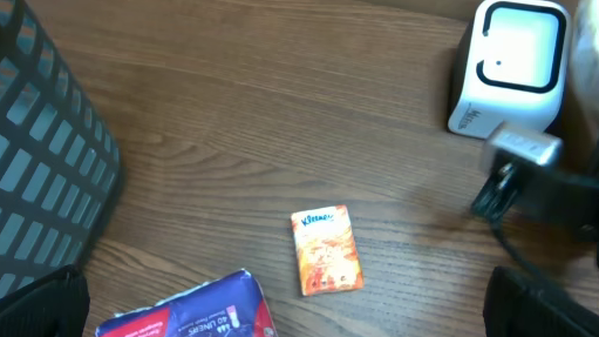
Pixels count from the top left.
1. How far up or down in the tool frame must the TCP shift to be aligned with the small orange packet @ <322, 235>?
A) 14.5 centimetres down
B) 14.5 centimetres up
A)
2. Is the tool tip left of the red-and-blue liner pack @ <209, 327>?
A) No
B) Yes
A)
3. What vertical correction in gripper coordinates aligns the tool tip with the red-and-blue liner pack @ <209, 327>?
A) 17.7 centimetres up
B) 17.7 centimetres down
B)
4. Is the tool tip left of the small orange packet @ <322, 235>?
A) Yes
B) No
A)
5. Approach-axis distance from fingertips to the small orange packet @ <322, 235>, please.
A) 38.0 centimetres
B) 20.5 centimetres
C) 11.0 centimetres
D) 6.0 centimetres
B)
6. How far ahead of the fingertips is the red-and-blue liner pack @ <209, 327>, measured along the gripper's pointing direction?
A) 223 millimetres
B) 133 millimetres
B)
